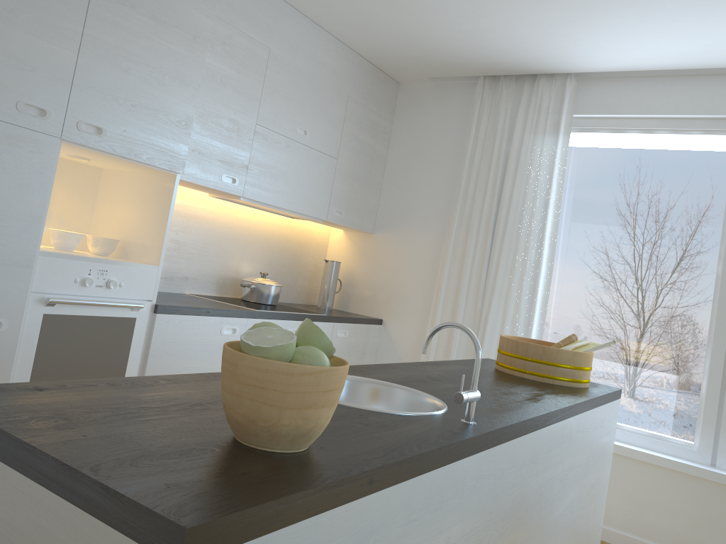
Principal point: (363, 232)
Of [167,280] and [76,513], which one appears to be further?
[167,280]

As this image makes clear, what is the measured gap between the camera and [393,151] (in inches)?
183

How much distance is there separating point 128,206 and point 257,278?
1.15 m

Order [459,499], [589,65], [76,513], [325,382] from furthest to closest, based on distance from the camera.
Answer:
[589,65], [459,499], [325,382], [76,513]

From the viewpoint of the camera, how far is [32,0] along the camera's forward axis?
2217mm

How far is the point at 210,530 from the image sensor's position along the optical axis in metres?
0.67

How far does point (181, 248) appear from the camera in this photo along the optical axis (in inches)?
144

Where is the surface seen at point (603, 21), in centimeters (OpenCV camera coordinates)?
(121, -107, 317)

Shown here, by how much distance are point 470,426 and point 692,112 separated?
9.82 feet

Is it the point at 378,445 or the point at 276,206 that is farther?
the point at 276,206

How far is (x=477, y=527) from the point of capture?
4.46 feet

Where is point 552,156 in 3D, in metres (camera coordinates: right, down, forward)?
(1.20, -0.48, 3.97)

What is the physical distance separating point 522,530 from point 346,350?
2543 mm

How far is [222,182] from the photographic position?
334 centimetres

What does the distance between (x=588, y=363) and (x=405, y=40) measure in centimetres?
228

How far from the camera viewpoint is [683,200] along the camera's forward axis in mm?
3649

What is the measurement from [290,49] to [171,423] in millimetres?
2995

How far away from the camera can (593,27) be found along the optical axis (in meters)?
3.26

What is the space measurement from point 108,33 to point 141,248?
0.96 meters

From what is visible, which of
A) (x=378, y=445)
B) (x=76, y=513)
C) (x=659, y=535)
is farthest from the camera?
(x=659, y=535)

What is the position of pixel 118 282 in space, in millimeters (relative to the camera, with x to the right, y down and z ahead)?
(-1036, 214, 2654)

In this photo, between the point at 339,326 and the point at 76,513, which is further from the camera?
the point at 339,326

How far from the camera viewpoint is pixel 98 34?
8.01ft
